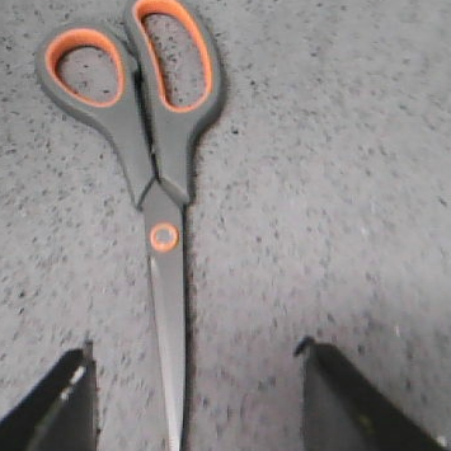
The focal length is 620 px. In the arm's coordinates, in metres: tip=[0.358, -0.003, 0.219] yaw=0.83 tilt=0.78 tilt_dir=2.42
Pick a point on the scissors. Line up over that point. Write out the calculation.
Scissors: at (155, 158)
Spot straight below the gripper: (212, 441)
Error right in the image ≈ -0.020 m
Error up in the image ≈ 0.111 m
Image right, in the arm's axes = (cos(yaw), sin(yaw)) = (cos(0.83), sin(0.83)) = (0.675, 0.738)
Image up, in the arm's axes = (-sin(yaw), cos(yaw)) = (-0.738, 0.675)
Move = error right * image right + error up * image up = -0.020 * (0.675, 0.738) + 0.111 * (-0.738, 0.675) = (-0.095, 0.060) m
Target = tip + move = (0.358, -0.003) + (-0.095, 0.060) = (0.263, 0.057) m
Distance to move = sqrt((-0.095)^2 + 0.060^2) = 0.112 m
Already lined up (within 0.02 m)? 0.112 >= 0.02, so no
